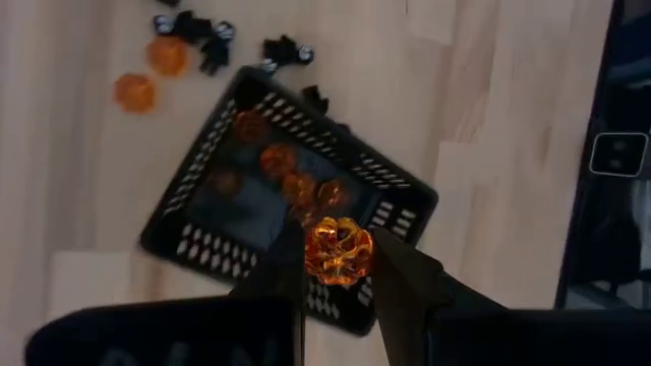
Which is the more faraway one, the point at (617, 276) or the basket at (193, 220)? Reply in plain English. Between the point at (617, 276) and the basket at (193, 220), the one lying at greater depth is the point at (617, 276).
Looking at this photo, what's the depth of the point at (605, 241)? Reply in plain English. The distance from the camera to the point at (605, 241) is 37.6 centimeters.
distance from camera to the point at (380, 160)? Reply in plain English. The point at (380, 160) sits 21.2 centimeters from the camera.
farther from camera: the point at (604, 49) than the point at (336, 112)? Yes
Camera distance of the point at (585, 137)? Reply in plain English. The range from the camera to the point at (585, 137) is 35.9 centimeters.
